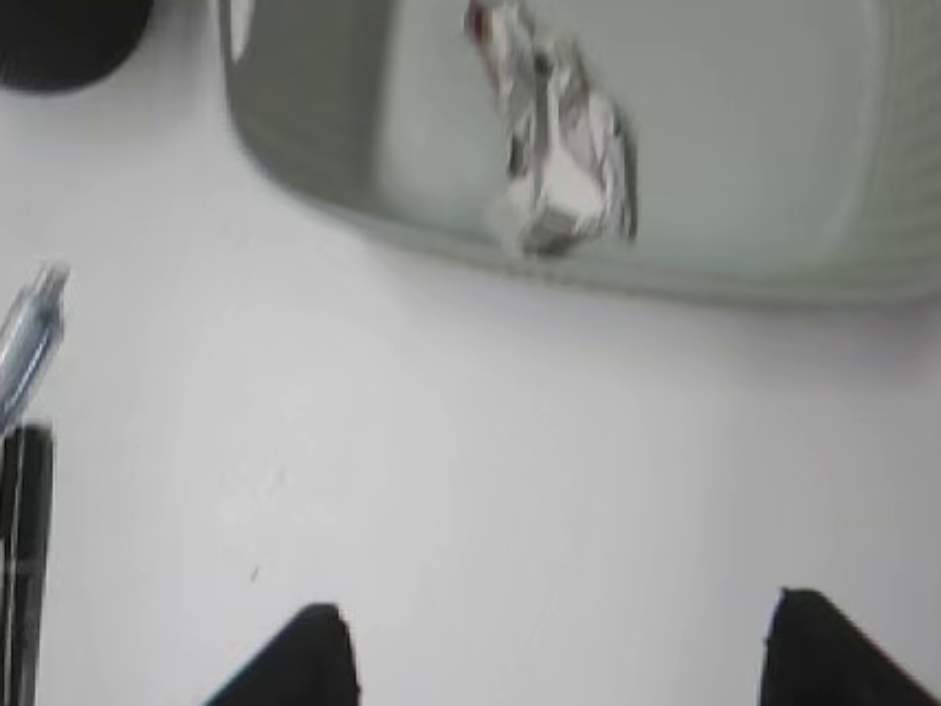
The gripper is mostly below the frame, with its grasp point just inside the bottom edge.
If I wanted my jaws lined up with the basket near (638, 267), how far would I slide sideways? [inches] Right by 1.1 inches.
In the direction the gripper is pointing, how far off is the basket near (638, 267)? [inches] 9.0 inches.
